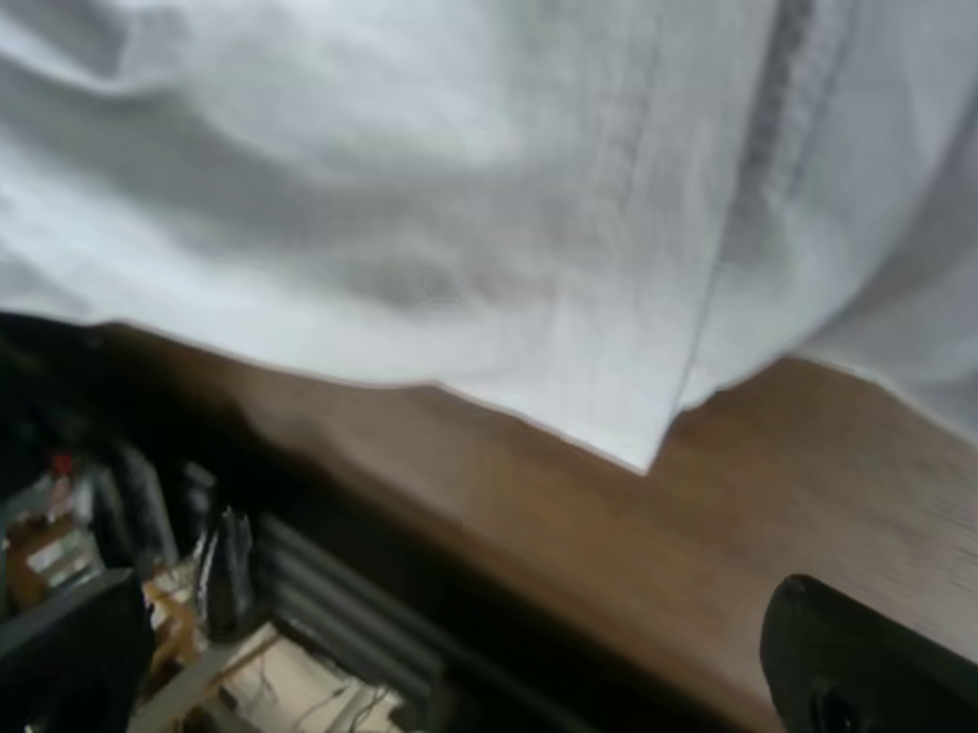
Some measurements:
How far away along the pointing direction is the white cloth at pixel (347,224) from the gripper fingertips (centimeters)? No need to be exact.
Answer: 5 centimeters
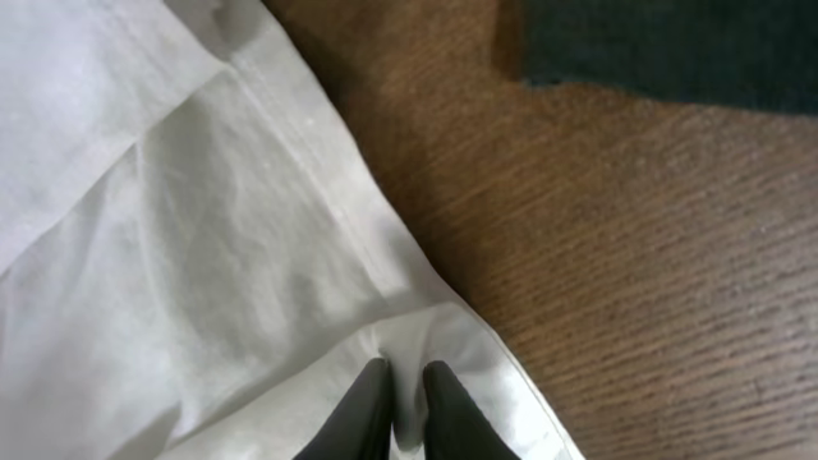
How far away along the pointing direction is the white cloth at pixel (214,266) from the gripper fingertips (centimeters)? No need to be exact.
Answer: 4 centimeters
